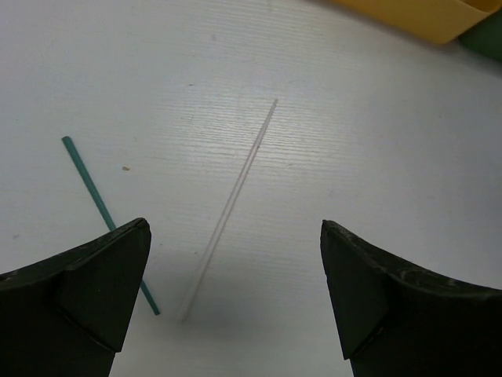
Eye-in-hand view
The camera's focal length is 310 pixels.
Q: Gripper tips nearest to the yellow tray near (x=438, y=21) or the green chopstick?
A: The green chopstick
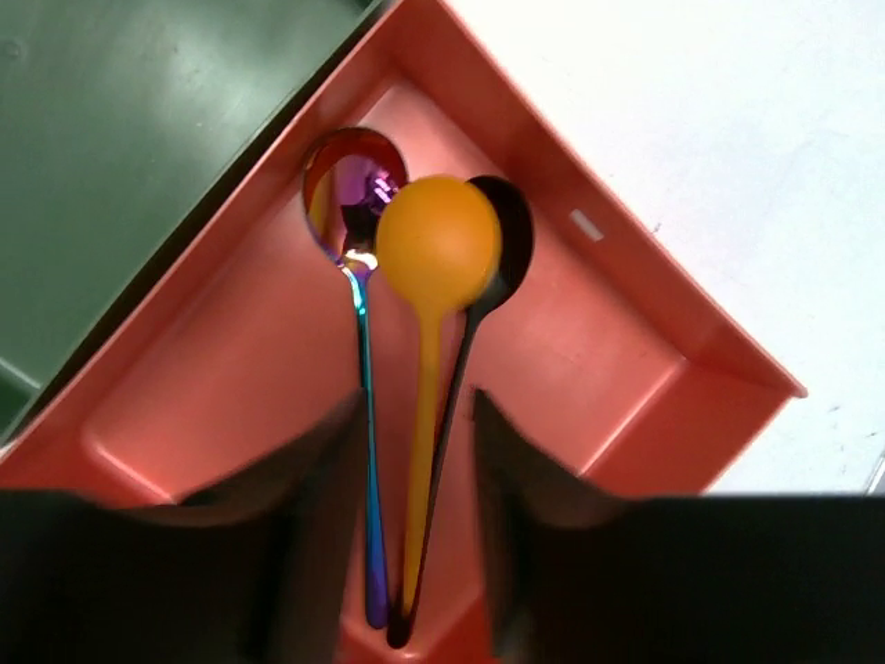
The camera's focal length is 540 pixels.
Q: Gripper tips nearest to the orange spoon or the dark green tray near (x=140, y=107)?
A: The orange spoon
